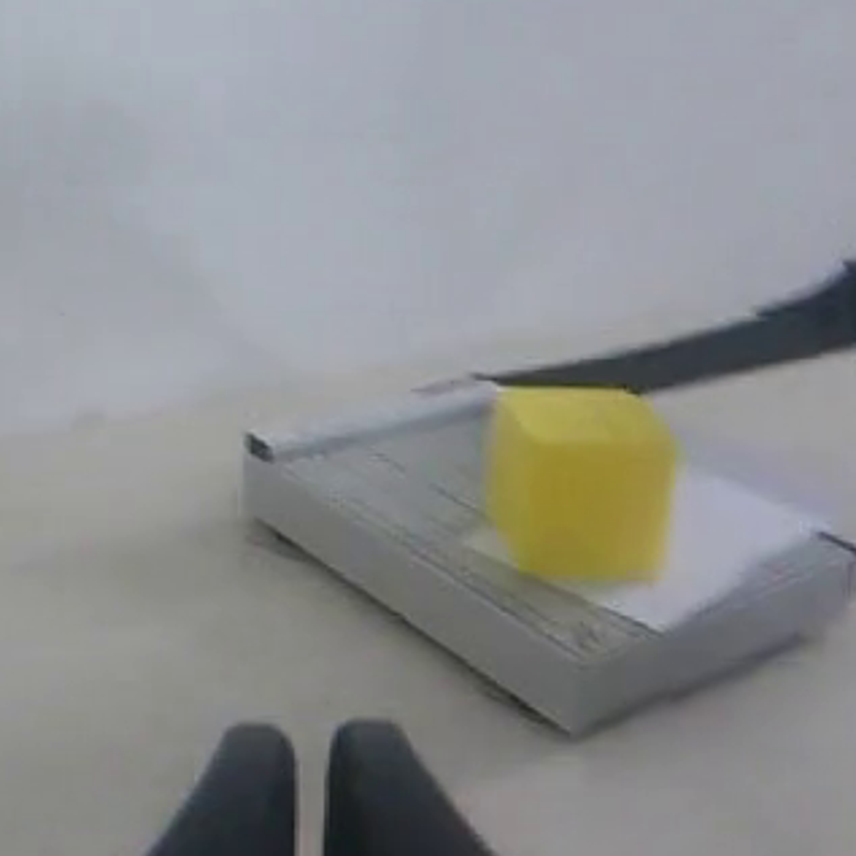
3D dist the yellow cube at (579, 460) to the paper at (730, 527) - 117 mm
the yellow cube breadth - 80 mm
camera-to-paper distance - 592 mm
